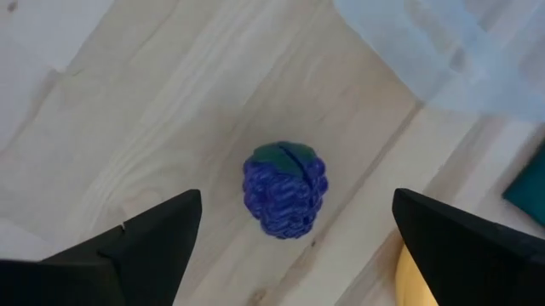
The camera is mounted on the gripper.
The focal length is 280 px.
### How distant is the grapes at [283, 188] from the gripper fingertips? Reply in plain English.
From the end effector fingertips to the grapes at [283, 188] it is 3.4 centimeters.

